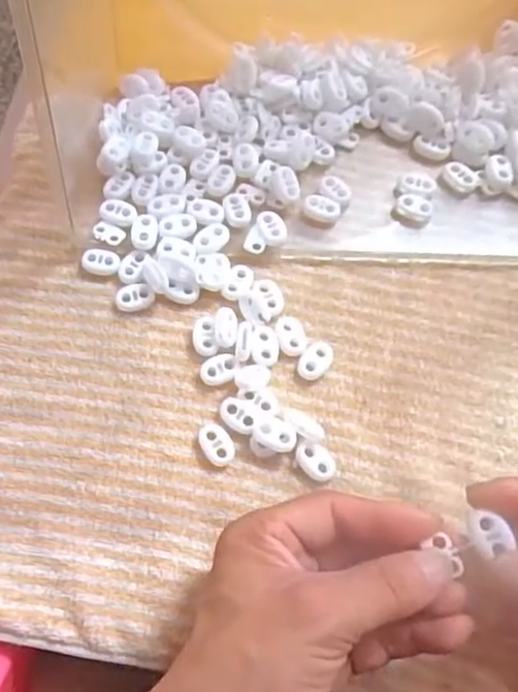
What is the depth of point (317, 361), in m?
0.336
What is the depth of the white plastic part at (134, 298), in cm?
35.3
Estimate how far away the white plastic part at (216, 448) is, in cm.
32.3
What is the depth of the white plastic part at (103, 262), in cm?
35.9
